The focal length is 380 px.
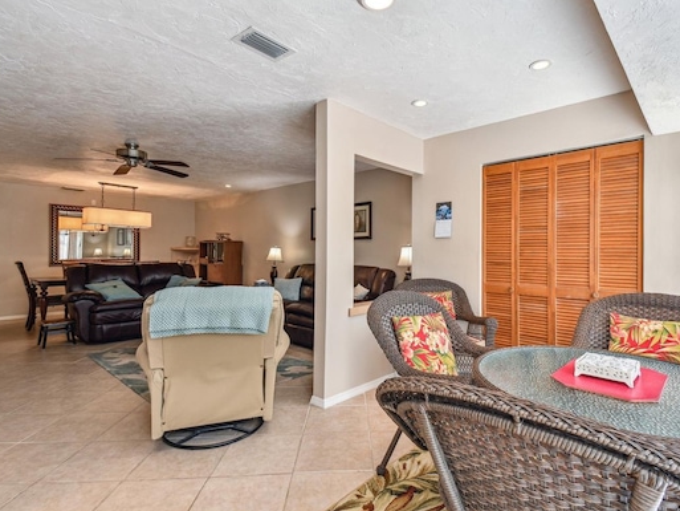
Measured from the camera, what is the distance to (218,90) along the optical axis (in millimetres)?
3013

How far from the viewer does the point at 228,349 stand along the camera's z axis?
2469 millimetres

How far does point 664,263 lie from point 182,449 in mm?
3530

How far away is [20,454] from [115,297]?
3381 mm

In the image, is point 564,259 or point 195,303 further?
point 564,259

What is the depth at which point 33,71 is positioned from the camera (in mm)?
2760

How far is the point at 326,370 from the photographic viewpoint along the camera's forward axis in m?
3.04

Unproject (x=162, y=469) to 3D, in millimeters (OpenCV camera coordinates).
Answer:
(-993, 1203, 2232)

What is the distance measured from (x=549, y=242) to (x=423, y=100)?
1624 mm

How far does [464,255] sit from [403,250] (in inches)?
41.7

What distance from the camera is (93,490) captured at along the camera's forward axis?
2063mm

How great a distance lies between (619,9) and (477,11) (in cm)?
65

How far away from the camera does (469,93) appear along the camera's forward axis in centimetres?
285

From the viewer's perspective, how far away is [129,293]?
226 inches

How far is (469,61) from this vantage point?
7.78 feet

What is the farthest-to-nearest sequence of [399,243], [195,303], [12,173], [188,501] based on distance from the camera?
[12,173]
[399,243]
[195,303]
[188,501]

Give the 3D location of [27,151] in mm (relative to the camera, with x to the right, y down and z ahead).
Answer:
(-3842, -1282, 4951)

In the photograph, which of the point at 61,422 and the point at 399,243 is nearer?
the point at 61,422

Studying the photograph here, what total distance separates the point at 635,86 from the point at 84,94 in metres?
3.90

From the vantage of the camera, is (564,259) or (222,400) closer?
(222,400)

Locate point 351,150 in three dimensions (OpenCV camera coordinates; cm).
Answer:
(11, -89, 321)

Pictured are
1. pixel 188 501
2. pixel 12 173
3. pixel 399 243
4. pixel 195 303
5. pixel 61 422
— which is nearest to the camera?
pixel 188 501

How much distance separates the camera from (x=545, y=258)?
3.22 metres
